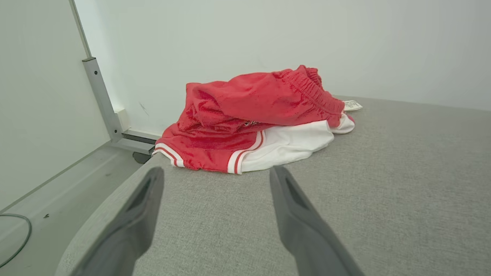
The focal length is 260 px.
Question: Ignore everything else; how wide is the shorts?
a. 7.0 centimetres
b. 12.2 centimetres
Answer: b.

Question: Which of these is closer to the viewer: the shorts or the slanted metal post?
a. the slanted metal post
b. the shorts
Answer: b.

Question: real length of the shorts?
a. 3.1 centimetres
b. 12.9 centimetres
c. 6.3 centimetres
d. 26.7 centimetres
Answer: d.

